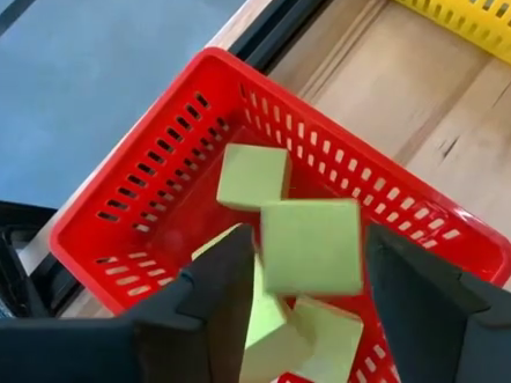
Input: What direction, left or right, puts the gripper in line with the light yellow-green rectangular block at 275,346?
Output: left
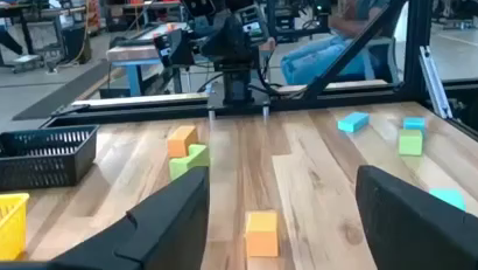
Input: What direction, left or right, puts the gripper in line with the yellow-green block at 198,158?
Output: left
